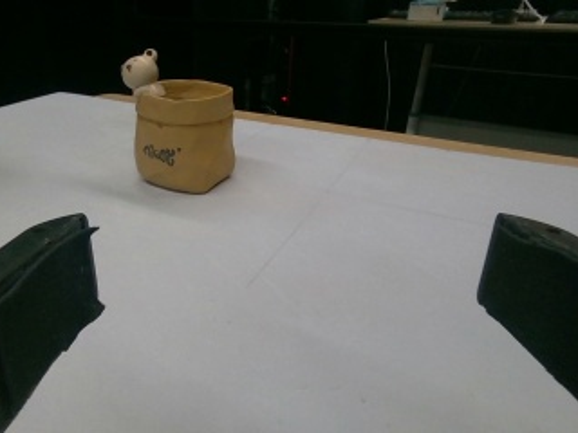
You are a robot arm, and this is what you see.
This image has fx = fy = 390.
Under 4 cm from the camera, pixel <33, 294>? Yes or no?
No
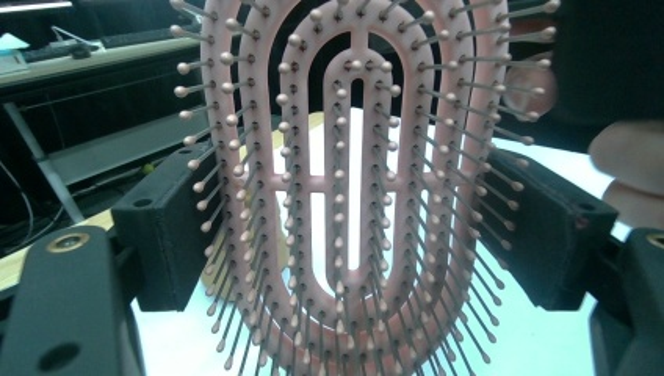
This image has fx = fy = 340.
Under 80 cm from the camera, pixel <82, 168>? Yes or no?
No
